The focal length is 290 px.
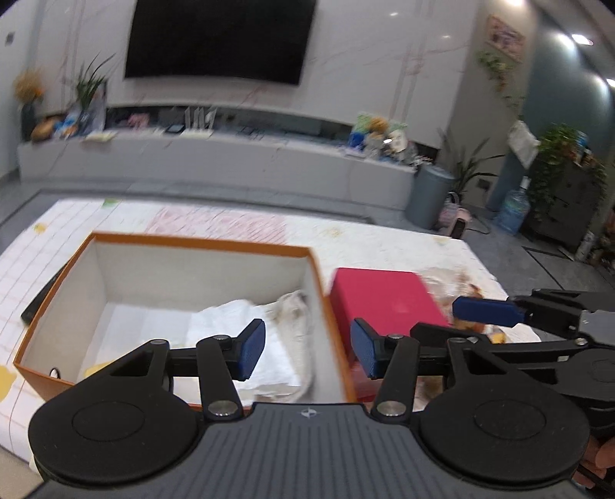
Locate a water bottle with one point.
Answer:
[511,211]

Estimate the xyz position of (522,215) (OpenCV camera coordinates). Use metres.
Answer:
(1.931, -0.389, 2.064)

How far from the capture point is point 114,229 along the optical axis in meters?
0.48

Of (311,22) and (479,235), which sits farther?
(479,235)

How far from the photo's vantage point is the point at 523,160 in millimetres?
1897

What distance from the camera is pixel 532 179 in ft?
6.66

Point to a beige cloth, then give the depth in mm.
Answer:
(291, 315), 342 mm

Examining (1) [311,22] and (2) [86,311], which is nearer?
(2) [86,311]

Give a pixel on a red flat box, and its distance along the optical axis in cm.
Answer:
[385, 299], 30.2 cm

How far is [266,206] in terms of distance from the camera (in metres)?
1.61

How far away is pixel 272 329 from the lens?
1.119ft

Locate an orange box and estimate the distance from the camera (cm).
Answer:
[203,245], 33.1 cm

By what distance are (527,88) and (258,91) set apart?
90.95 inches

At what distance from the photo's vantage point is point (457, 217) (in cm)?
152.6

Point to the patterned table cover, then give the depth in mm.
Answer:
[385, 237], 680 mm

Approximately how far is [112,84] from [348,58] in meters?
1.65

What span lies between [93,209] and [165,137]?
1217mm

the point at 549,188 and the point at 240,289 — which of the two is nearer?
the point at 240,289

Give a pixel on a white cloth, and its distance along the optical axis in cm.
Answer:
(231, 319), 33.8 cm

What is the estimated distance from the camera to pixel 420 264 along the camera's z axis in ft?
2.00

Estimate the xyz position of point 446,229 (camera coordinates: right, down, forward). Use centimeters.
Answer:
(92.6, -19.7, 178.9)

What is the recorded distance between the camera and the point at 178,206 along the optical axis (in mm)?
607

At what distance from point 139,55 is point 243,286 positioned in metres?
1.89
